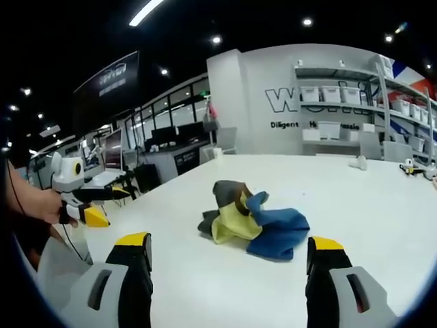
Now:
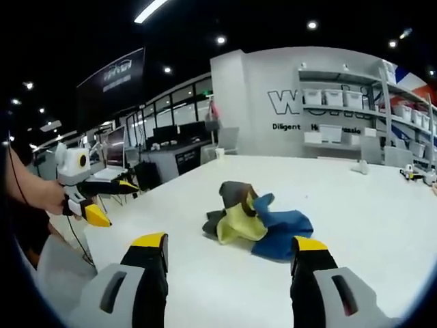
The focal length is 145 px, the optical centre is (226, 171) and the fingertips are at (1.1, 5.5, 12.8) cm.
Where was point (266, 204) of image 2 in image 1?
[259, 203]
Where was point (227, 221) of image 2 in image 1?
[221, 220]
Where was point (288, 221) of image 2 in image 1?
[283, 219]
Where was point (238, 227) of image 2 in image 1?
[232, 226]
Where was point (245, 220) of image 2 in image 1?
[239, 219]
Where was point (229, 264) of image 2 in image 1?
[223, 263]
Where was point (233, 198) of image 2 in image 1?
[226, 197]
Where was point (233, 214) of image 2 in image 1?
[227, 213]
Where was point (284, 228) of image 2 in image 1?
[279, 227]
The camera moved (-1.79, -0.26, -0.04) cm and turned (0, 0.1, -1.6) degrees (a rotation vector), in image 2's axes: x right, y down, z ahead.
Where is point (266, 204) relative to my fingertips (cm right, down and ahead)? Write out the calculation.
Same point in image 1: (259, 203)
Lens distortion: small
Without the rotation = (259, 203) rotated by (0, -0.1, 1.6) degrees = (258, 204)
Parallax in x = 258 − 266 = -8 px, too small to triangulate
Depth ≈ 28.6 cm
Right of the camera ≈ 8.2 cm
Down from the camera ≈ 7.0 cm
From the fingertips = (right, down, depth) − fingertips = (8.2, 7.0, 28.6) − (1.1, 5.5, 12.8) = (7.1, 1.5, 15.8) cm
Is that point where the fingertips would close? no
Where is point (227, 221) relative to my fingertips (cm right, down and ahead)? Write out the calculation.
Same point in image 1: (221, 220)
Lens distortion: small
Without the rotation = (221, 220) rotated by (0, -0.1, 1.6) degrees = (219, 220)
Parallax in x = 219 − 227 = -8 px, too small to triangulate
Depth ≈ 31.9 cm
Right of the camera ≈ 0.2 cm
Down from the camera ≈ 11.5 cm
From the fingertips = (right, down, depth) − fingertips = (0.2, 11.5, 31.9) − (1.1, 5.5, 12.8) = (-0.9, 6.0, 19.1) cm
Is that point where the fingertips would close? no
